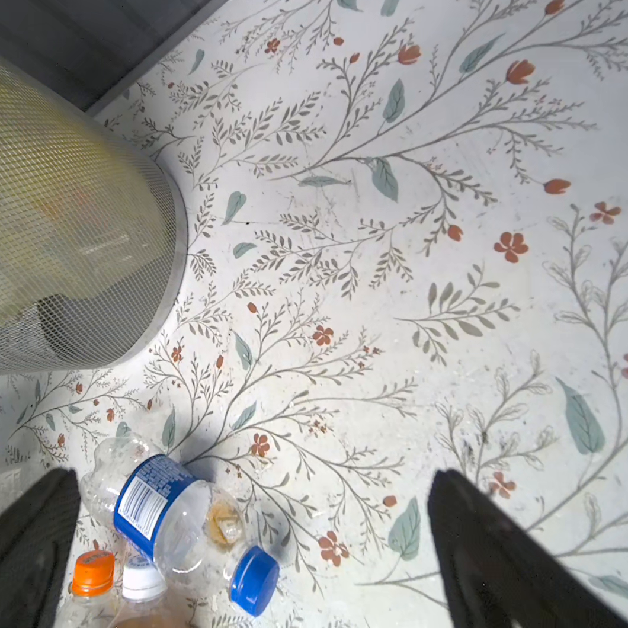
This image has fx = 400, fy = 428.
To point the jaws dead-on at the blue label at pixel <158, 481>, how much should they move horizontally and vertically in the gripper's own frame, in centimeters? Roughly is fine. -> Left by 7 cm, down by 16 cm
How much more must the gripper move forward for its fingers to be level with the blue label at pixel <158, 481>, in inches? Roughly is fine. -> 5 in
